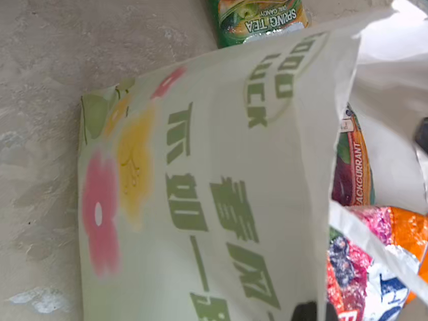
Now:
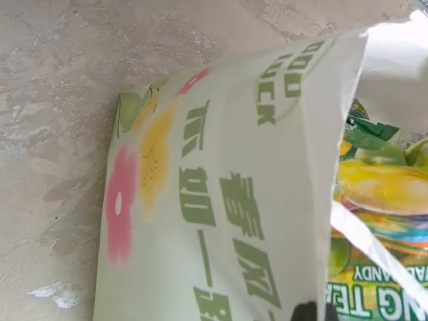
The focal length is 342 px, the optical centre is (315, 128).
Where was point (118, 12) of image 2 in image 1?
[80, 11]
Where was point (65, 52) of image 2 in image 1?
[27, 55]
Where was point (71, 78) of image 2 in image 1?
[35, 81]
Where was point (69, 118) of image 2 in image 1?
[35, 121]
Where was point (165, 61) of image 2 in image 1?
[135, 58]
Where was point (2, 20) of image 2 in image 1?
out of view
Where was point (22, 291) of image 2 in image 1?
out of view
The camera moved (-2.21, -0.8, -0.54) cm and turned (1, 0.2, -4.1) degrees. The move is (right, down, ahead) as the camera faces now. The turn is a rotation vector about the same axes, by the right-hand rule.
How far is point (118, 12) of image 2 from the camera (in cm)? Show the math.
In image 1: (80, 11)
Lens distortion: small, but non-square pixels can throw off triangulation
Depth by eye ~ 29.0 cm
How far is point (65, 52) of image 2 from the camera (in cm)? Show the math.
In image 1: (27, 55)
Lens distortion: small, but non-square pixels can throw off triangulation
Depth by eye ~ 26.2 cm
